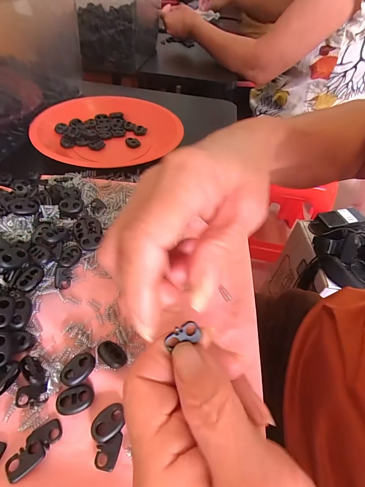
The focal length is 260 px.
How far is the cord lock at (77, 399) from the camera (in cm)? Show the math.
Opposite edges: (55, 406), (94, 393)
True size ≈ 2.5 cm
Size in pixels = √((94 − 55)² + (406 − 393)²) = 41 px
Depth = focal length × true size / size in pixels = 260 × 2.5 / 41 = 15.9 cm
